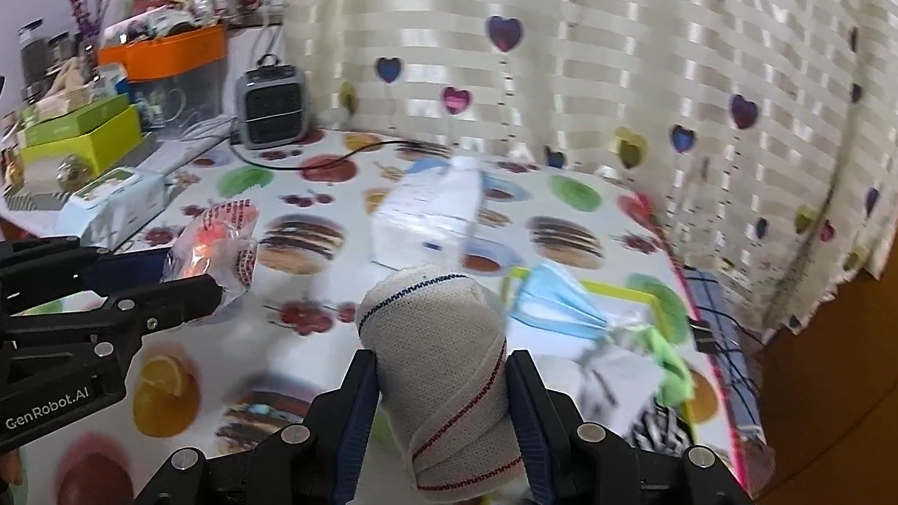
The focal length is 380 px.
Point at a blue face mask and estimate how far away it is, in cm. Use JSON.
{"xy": [552, 300], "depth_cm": 30.9}
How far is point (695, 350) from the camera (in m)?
0.319
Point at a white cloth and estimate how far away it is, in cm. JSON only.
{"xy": [432, 329], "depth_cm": 11.1}
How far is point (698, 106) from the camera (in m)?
0.460
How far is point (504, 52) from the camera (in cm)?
55.8
